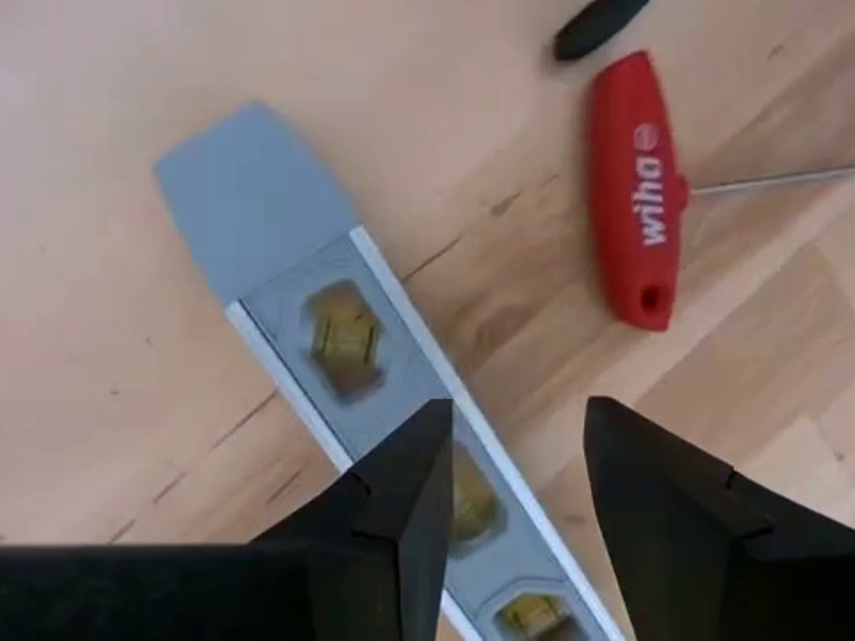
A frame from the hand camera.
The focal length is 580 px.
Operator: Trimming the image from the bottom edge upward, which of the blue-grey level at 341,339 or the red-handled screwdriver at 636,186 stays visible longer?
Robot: the red-handled screwdriver
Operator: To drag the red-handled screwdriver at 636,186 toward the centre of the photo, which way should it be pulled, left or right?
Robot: left
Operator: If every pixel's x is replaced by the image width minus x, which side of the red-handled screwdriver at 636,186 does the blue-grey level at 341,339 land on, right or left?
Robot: right
